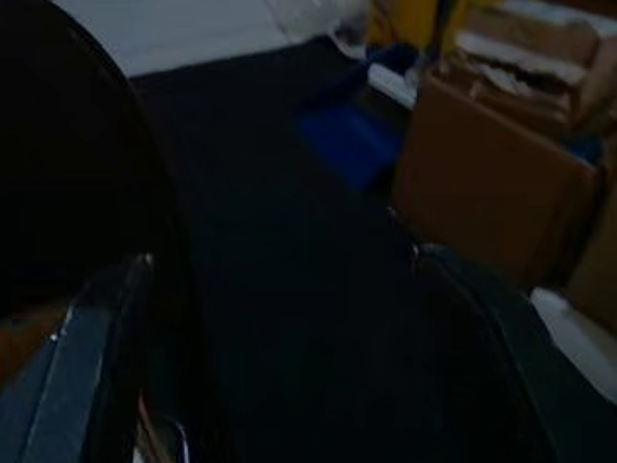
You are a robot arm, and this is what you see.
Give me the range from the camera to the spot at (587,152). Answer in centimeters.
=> 83.5 centimeters
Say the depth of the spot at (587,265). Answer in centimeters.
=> 85.4 centimeters
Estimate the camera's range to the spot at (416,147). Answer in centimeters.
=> 99.9 centimeters
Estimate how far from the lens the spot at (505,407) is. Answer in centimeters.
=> 8.2 centimeters
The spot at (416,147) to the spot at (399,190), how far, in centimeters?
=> 8.8 centimeters
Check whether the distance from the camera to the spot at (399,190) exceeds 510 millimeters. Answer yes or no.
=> Yes
